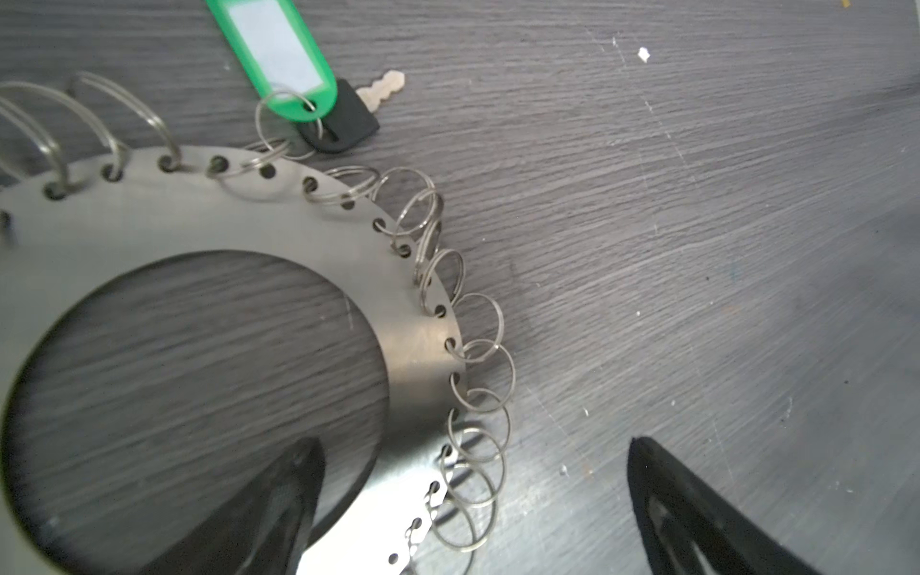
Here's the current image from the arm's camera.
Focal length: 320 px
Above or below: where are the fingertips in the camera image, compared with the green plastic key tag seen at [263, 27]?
below

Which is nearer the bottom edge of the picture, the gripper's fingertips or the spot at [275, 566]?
the spot at [275, 566]

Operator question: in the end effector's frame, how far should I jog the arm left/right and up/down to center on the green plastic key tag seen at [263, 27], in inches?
2 in left, 4 in up

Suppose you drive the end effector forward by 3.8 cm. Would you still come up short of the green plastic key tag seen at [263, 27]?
yes

